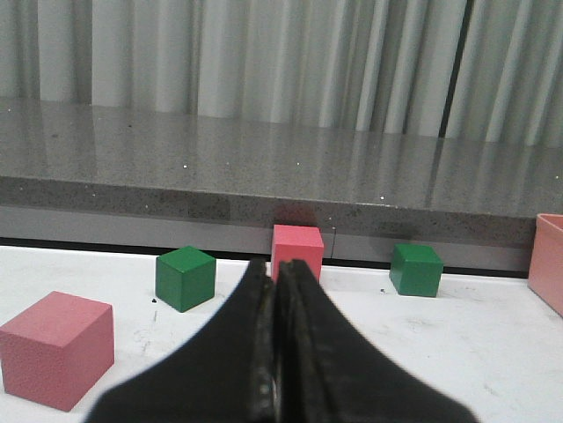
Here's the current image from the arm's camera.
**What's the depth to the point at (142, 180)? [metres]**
0.582 meters, roughly.

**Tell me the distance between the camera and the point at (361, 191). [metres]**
0.629 meters.

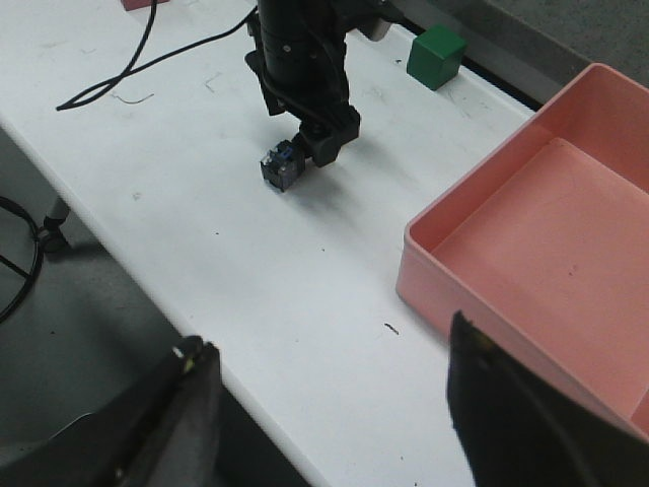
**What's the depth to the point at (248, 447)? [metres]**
1.087 meters, roughly.

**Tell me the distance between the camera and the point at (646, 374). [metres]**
0.438 meters.

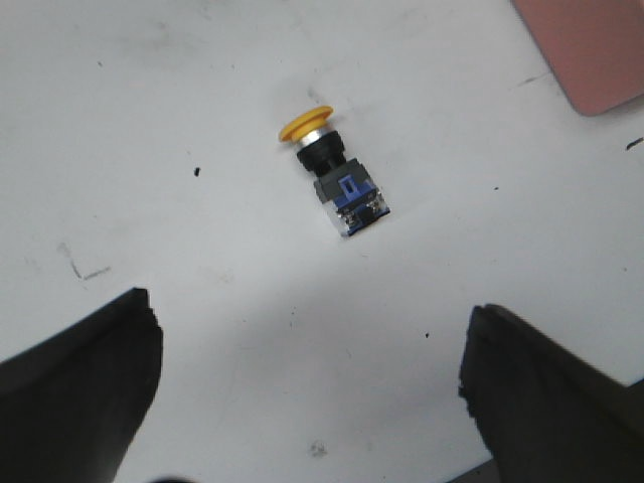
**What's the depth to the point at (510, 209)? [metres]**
0.322 meters, roughly.

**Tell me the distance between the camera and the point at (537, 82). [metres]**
0.337 meters.

